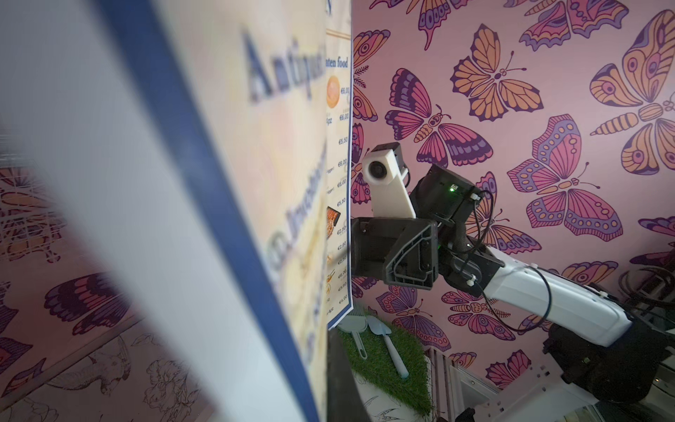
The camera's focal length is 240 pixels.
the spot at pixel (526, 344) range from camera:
656mm.
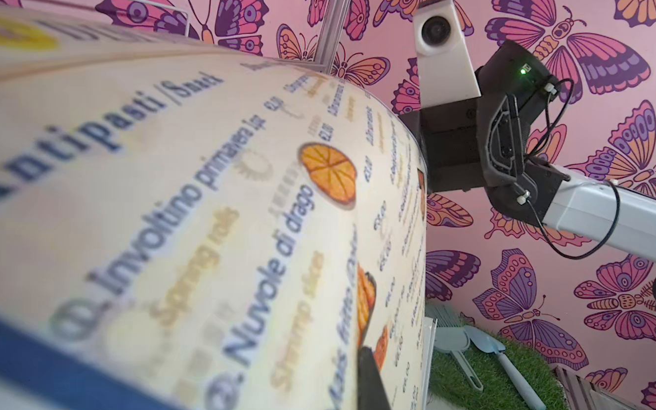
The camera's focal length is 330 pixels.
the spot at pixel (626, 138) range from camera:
558mm.
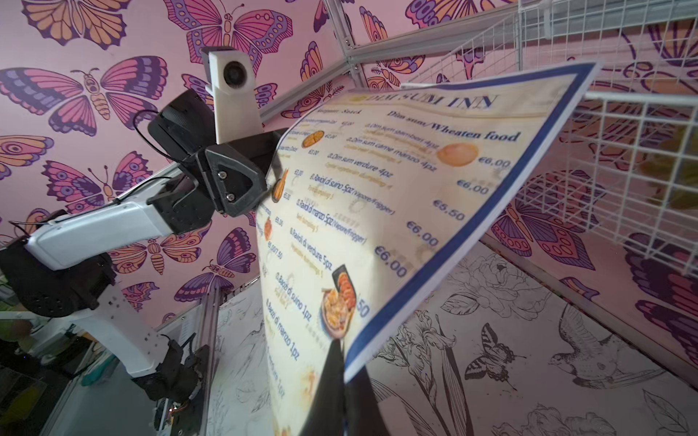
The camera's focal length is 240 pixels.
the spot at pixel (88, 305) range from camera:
394mm.
